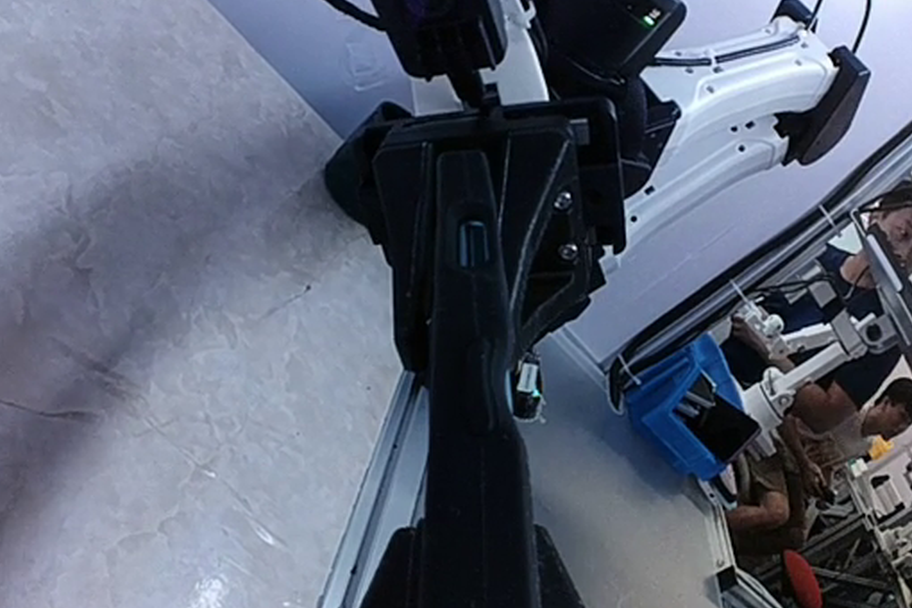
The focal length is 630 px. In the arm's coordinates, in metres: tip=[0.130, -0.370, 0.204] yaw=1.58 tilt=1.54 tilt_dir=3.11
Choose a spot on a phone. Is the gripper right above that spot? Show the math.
Phone: at (476, 489)
Where the gripper would land: below the image
Gap right in the image ≈ -0.025 m
Gap up in the image ≈ -0.015 m, ignoring height (the point only appears above the landing spot because of the viewpoint)
Image right, in the arm's axes = (cos(yaw), sin(yaw)) = (cos(1.58), sin(1.58)) = (-0.009, 1.000)
Image up, in the arm's axes = (-sin(yaw), cos(yaw)) = (-1.000, -0.009)
Move = gap right * image right + gap up * image up = -0.025 * (-0.009, 1.000) + (-0.015) * (-1.000, -0.009) = (0.015, -0.025) m
Goal = tip + move = (0.130, -0.370) + (0.015, -0.025) = (0.145, -0.395) m
Length of the move = sqrt(0.015^2 + (-0.025)^2) = 0.029 m
Lined up (within 0.02 m)? 0.029 >= 0.02, so no
